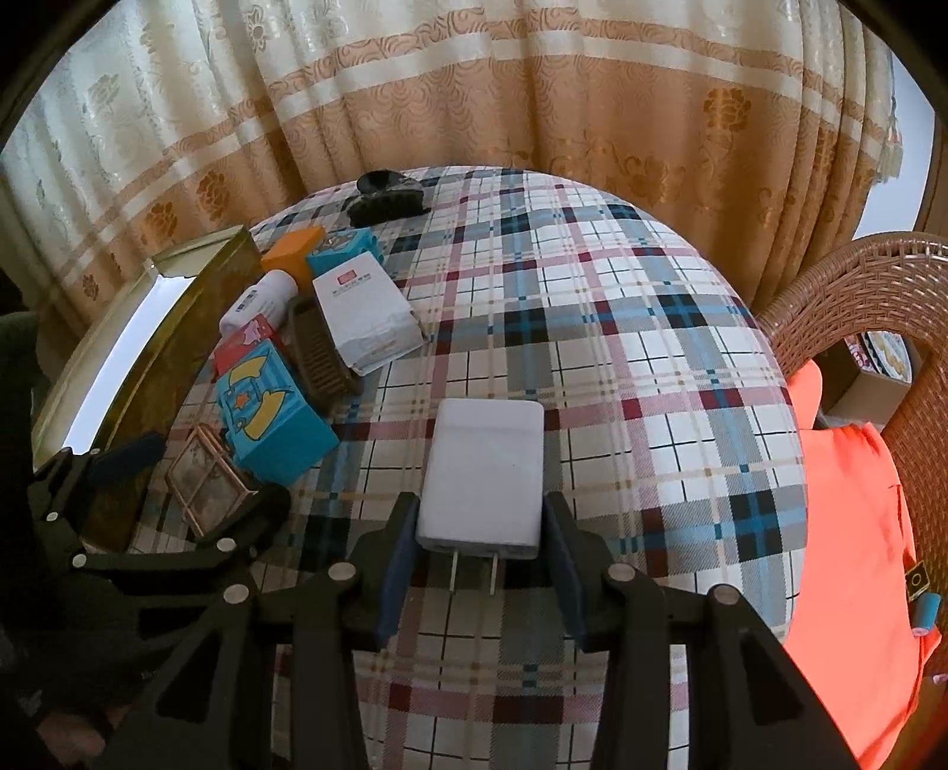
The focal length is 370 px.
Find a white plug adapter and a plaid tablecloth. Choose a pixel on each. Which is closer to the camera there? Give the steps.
White plug adapter: at (483, 474), depth ≈ 11.2 cm
Plaid tablecloth: at (623, 368), depth ≈ 14.8 cm
Compare the depths: 11.2 < 14.8
Closer to the camera: white plug adapter
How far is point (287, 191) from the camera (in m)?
0.403
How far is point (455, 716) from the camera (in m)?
0.082
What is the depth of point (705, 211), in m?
0.449
